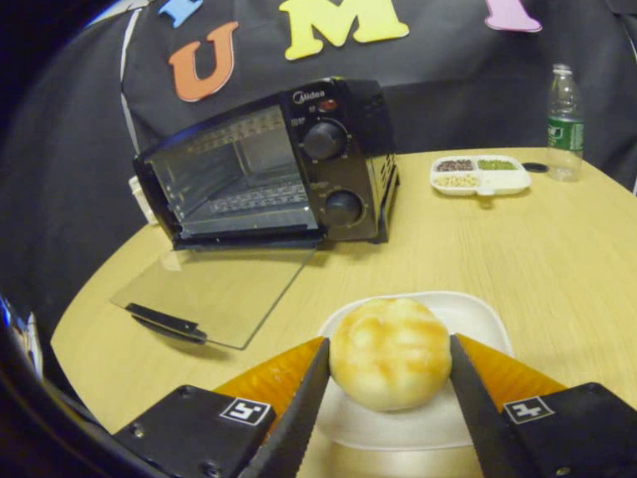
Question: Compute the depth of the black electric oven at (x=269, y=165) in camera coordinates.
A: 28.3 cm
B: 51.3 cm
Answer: B: 51.3 cm

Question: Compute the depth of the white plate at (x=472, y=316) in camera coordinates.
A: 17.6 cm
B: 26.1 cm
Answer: A: 17.6 cm

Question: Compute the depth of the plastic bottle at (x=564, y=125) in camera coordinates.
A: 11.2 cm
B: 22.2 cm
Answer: B: 22.2 cm

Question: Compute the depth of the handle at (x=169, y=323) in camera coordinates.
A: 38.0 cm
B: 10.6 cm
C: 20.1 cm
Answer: C: 20.1 cm

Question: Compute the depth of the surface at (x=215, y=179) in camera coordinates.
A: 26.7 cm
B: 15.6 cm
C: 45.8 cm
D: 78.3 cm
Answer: C: 45.8 cm

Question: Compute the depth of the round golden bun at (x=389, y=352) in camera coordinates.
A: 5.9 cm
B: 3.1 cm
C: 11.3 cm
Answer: C: 11.3 cm

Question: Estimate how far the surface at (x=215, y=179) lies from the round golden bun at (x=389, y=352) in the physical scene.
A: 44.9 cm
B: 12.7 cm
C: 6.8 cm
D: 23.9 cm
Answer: A: 44.9 cm

